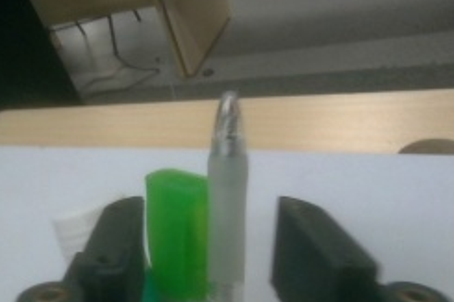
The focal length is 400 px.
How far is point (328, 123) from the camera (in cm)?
33.6
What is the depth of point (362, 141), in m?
0.310
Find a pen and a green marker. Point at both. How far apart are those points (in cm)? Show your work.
Pen: pixel (227, 165), depth: about 11.1 cm
Green marker: pixel (175, 188), depth: about 12.5 cm
Gap across the image: about 1.5 cm
Depth gap = 12.5 - 11.1 = 1.4 cm
Total distance = sqrt(gap across the image^2 + depth gap^2) = sqrt(1.5^2 + 1.4^2) = 2.1 cm
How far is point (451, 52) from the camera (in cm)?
134.9
